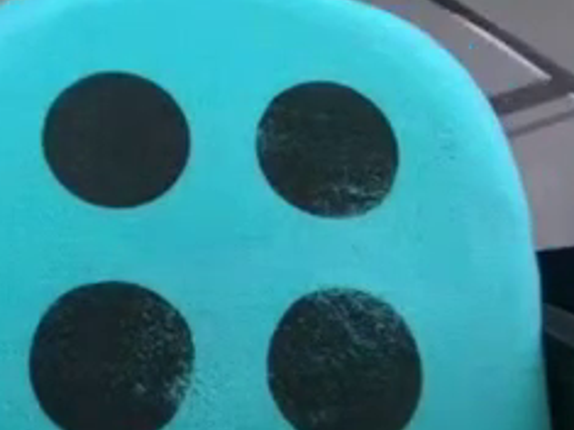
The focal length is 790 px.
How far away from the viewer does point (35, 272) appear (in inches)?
3.02

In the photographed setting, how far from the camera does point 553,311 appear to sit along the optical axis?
0.103 metres

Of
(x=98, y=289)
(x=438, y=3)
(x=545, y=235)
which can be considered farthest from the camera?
(x=438, y=3)

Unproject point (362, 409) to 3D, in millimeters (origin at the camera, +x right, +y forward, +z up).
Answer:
(7, 81, -19)

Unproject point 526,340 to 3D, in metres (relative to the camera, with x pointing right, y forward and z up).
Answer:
(0.024, 0.090, -0.013)

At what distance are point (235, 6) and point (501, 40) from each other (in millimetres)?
2086

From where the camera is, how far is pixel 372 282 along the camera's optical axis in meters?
0.085

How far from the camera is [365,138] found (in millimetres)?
90

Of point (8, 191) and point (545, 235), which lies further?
point (545, 235)

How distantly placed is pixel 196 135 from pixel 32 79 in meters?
0.019

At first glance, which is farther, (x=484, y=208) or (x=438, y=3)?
(x=438, y=3)

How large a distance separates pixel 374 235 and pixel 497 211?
0.014 m

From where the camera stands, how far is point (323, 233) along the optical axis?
86 mm

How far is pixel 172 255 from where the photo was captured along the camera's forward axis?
81 millimetres

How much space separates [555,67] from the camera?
1.992 meters

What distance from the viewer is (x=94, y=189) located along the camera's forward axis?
8.0 centimetres

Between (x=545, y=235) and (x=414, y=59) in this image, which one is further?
(x=545, y=235)

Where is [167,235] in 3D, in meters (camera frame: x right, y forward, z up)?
(-0.012, 0.081, -0.002)

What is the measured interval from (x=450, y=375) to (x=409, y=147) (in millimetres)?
24

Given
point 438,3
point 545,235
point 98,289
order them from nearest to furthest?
point 98,289 → point 545,235 → point 438,3

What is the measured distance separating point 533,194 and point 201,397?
1.638 meters

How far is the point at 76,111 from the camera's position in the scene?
0.082m
